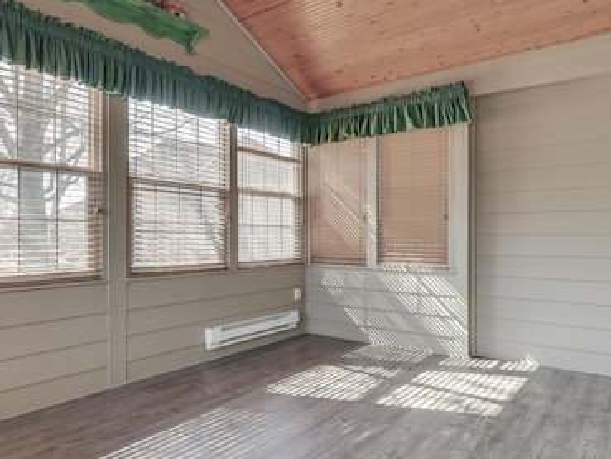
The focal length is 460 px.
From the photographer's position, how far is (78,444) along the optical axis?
8.04 feet

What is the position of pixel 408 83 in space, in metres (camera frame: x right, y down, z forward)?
(1.01, -1.47, 4.80)

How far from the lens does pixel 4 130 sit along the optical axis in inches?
108

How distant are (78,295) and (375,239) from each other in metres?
3.01

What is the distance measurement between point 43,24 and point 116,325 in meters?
2.11

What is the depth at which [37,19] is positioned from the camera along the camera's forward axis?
274cm

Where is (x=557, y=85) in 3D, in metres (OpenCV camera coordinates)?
(2.15, -1.25, 4.24)

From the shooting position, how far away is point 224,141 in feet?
14.3

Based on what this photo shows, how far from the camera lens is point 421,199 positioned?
4745 millimetres

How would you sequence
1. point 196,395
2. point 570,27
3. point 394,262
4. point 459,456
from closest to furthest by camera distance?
1. point 459,456
2. point 196,395
3. point 570,27
4. point 394,262

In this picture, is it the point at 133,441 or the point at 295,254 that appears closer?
the point at 133,441

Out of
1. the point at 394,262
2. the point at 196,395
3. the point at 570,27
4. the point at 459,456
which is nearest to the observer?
the point at 459,456

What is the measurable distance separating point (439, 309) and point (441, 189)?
116 cm

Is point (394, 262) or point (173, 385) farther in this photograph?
point (394, 262)

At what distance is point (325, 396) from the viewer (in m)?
3.33

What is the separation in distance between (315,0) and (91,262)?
291 centimetres

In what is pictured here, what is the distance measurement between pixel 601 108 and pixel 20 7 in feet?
14.4

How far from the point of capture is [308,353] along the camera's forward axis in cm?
451

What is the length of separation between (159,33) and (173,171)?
1094 millimetres

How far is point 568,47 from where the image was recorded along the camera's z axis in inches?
161

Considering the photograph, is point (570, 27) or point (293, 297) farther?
point (293, 297)

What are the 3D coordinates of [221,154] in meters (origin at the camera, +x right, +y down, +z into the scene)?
(-0.82, -0.70, 4.33)

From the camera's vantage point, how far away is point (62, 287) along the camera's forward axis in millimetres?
3001
